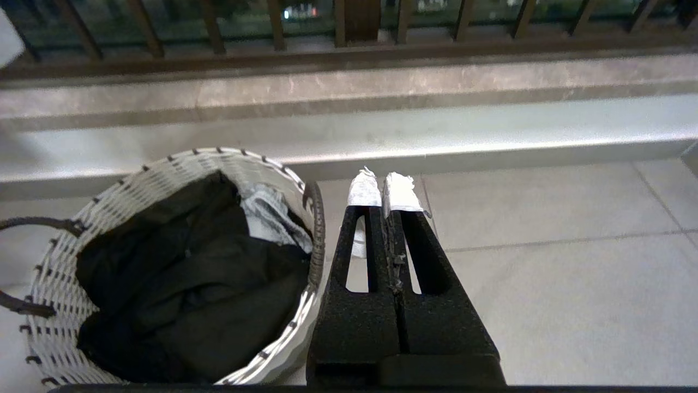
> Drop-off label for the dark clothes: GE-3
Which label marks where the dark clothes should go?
GE-3
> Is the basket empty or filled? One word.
Filled
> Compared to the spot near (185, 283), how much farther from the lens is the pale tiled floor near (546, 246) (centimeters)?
40.3 cm
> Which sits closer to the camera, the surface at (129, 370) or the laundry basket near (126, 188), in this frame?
the surface at (129, 370)
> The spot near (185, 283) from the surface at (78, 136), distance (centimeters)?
77.1 cm
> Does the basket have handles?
Yes, it does.
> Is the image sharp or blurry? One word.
Blurry
